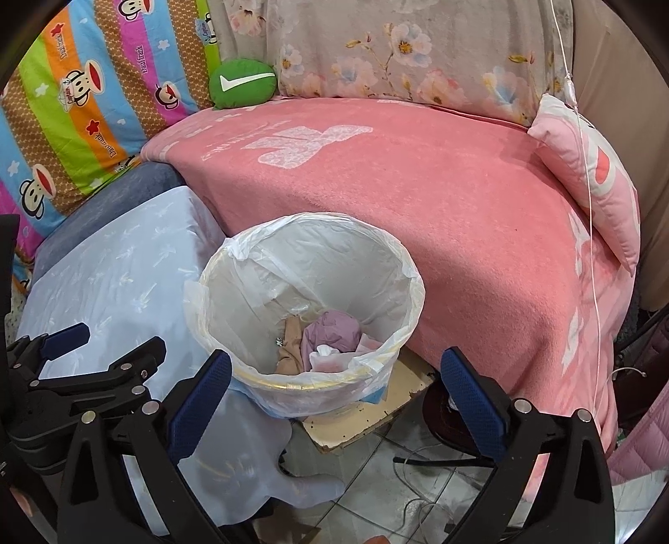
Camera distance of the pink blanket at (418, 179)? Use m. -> 0.363
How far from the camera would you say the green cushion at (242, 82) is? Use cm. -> 92.0
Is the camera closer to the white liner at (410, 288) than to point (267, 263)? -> Yes.
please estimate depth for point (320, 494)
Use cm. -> 22.3
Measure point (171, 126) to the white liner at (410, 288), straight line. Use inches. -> 51.2
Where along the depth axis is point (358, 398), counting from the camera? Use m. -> 0.242
